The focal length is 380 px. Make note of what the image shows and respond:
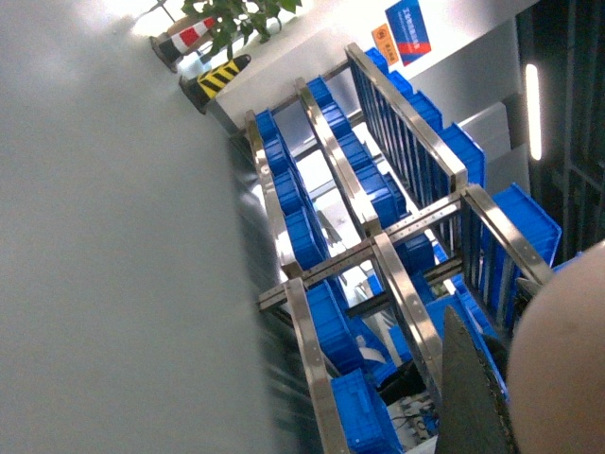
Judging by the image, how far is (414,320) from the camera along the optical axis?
163.3cm

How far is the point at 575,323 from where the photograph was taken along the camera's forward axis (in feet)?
0.21

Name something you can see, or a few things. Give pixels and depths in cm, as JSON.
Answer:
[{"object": "beige tray", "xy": [567, 378], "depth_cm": 6.1}]

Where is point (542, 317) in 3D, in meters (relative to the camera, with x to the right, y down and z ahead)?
(0.043, 0.015, 0.071)

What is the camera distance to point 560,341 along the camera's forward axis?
0.215 feet

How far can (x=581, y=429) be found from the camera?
2.31 inches

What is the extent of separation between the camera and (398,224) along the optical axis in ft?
6.68

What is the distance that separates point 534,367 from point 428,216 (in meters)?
2.00

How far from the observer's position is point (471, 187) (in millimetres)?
1856

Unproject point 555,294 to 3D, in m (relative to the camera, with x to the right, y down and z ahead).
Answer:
(0.046, 0.011, 0.072)

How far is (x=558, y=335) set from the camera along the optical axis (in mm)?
66

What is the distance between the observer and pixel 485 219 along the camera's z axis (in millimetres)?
1730
